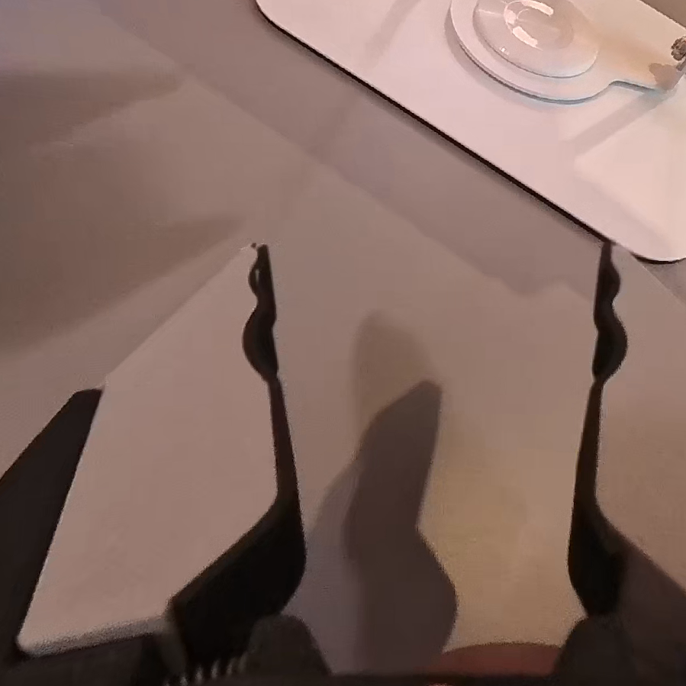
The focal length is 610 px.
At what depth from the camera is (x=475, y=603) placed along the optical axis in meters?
0.17

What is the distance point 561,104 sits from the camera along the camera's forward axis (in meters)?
0.26

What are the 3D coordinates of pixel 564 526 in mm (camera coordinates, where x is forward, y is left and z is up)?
(184, -70, -56)

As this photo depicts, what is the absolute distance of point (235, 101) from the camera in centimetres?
24.0

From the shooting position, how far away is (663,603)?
0.06m

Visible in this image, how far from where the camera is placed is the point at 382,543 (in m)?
0.18

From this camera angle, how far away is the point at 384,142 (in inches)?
9.49

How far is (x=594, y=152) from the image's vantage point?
0.25 metres

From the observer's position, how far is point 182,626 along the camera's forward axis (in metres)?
0.07

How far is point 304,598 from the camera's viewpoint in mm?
169
